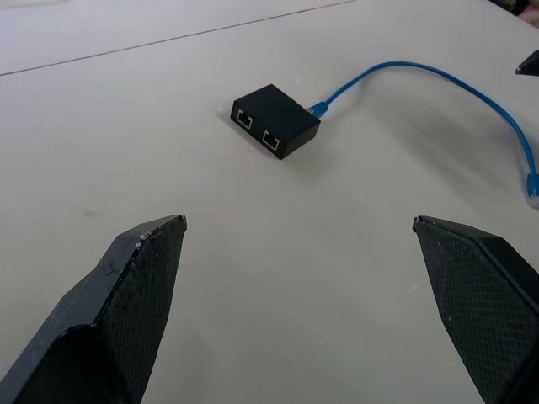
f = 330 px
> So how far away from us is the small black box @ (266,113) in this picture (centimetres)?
23.0 cm
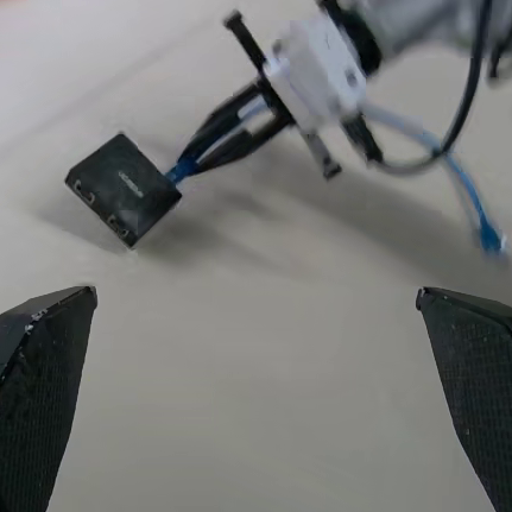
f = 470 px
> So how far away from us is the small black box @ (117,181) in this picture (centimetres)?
27.2 cm
